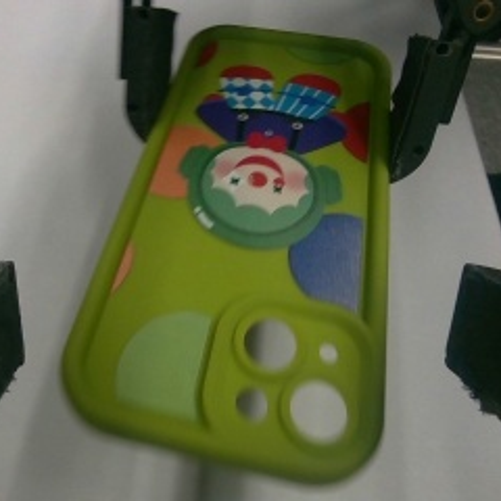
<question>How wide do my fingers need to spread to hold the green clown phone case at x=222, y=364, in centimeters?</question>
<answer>About 7.3 centimeters.</answer>
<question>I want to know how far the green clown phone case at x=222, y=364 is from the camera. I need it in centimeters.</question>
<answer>About 10.5 centimeters.</answer>
